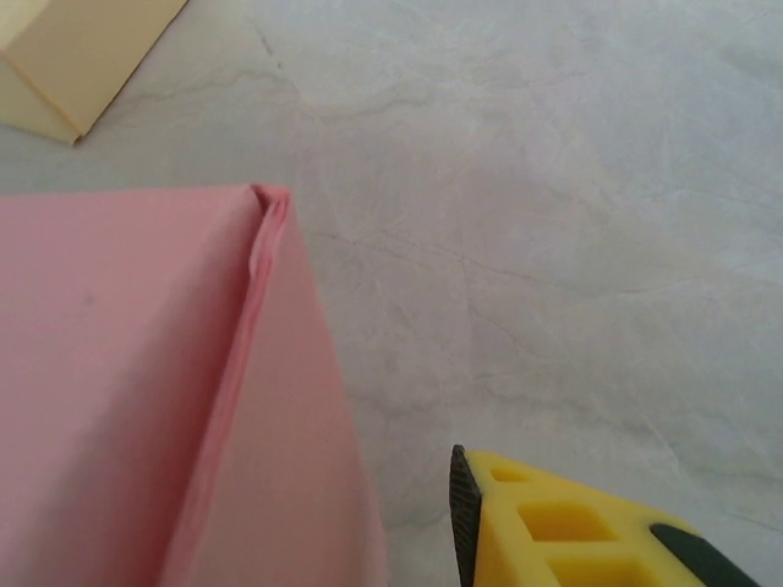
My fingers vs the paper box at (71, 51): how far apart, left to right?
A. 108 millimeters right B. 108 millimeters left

B

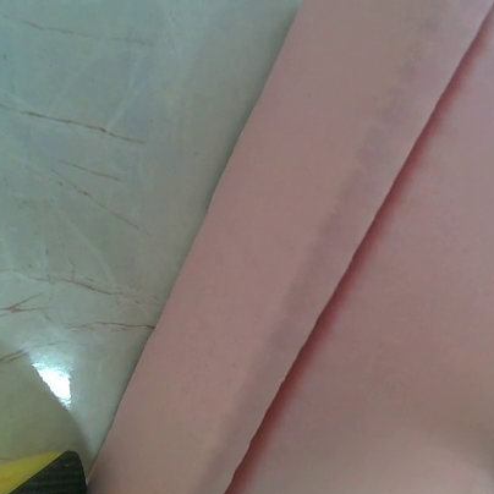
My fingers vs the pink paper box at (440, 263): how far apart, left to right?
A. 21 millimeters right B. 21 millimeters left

A

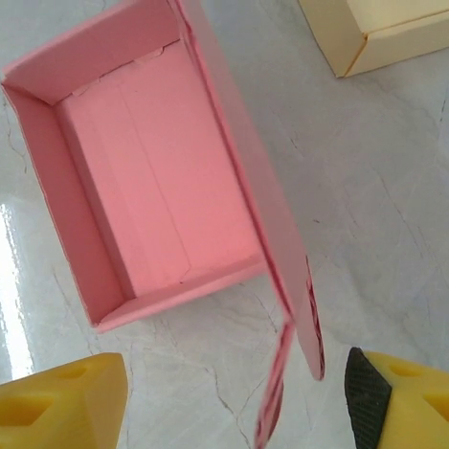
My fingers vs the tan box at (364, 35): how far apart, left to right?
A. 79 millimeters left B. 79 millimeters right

B

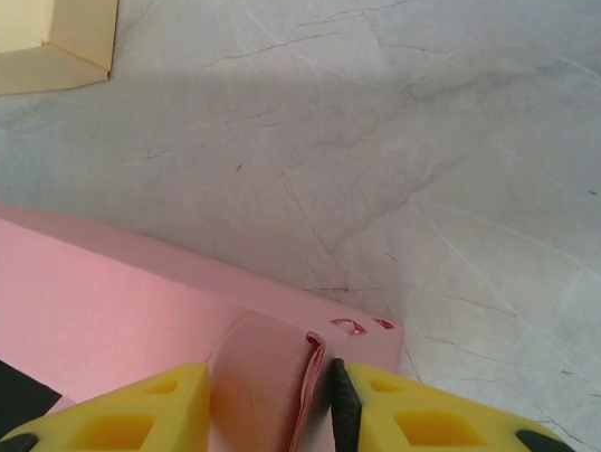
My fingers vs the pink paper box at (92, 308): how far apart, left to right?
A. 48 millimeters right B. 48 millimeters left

B

